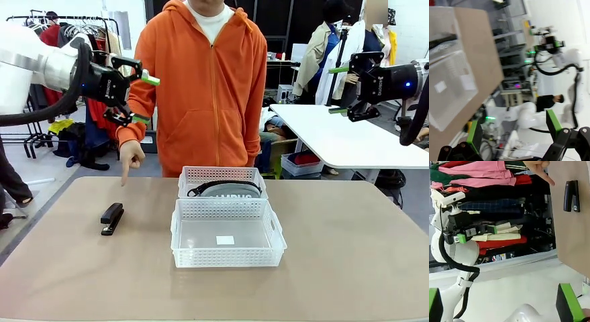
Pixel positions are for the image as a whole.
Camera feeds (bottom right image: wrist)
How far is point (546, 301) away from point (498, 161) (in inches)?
54.61

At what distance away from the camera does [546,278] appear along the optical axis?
2090mm

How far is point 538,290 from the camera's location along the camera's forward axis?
209.1 cm

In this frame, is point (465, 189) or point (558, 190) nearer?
point (558, 190)

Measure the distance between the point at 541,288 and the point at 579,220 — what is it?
140.9 centimetres

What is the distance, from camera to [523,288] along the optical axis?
206.0 centimetres

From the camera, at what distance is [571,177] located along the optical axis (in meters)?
0.785

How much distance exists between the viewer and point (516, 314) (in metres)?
0.943

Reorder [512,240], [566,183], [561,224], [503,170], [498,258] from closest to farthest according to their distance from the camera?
[566,183] → [561,224] → [503,170] → [512,240] → [498,258]

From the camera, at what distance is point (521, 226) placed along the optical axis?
7.203ft

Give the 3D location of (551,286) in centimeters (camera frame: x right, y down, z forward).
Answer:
(40.8, 44.5, 210.8)

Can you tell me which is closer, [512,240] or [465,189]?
[465,189]

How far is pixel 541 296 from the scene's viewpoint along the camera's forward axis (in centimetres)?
210.6

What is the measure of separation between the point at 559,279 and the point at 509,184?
3.385 ft

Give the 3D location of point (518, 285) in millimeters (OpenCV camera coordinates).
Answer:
(84, 414, 2046)

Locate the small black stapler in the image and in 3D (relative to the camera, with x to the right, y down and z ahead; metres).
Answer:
(571, 197), at (0.225, -0.158, 0.760)

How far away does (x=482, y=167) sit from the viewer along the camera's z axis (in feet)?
5.695

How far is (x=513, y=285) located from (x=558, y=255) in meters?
1.079
